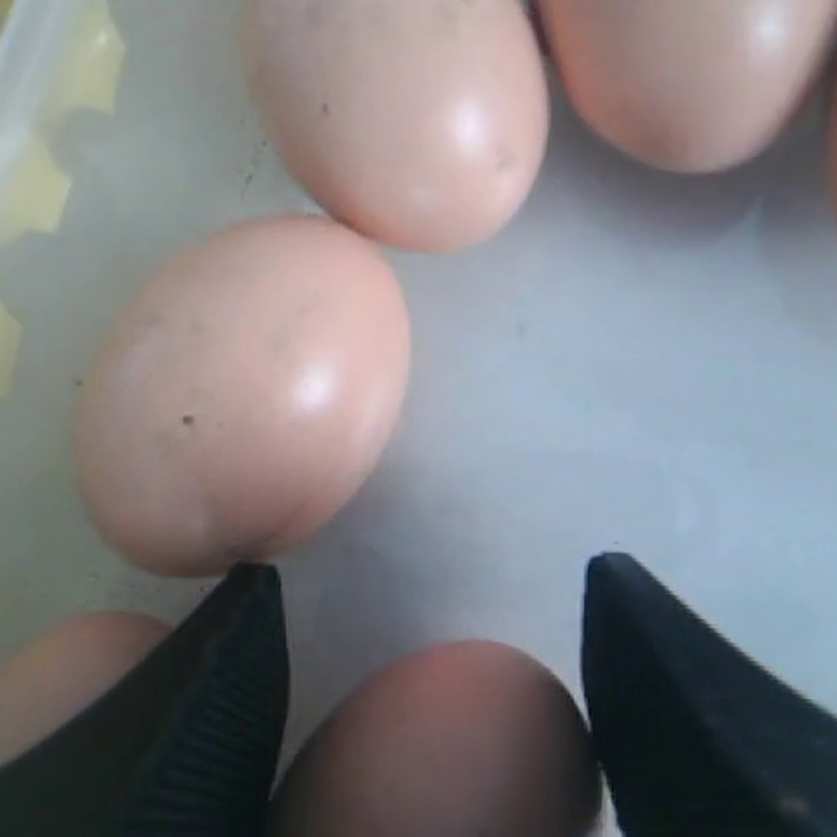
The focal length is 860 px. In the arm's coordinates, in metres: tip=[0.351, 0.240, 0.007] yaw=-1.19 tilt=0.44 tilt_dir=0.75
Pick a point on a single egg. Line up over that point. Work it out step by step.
Single egg: at (442, 741)
Where the gripper would land: (432, 626)
Error right in the picture: about 0.005 m
Error up in the picture: about -0.007 m
Picture right, in the arm's axes = (cos(yaw), sin(yaw)) = (cos(-1.19), sin(-1.19)) = (0.372, -0.928)
Picture up, in the arm's axes = (-sin(yaw), cos(yaw)) = (0.928, 0.372)
Move = error right * picture right + error up * picture up = 0.005 * (0.372, -0.928) + (-0.007) * (0.928, 0.372) = (-0.005, -0.007) m
New position = tip + move = (0.351, 0.240) + (-0.005, -0.007) = (0.346, 0.233) m
Length of the move = sqrt((-0.005)^2 + (-0.007)^2) = 0.009 m
Already lined up (within 0.02 m)? 0.009 < 0.02, so yes
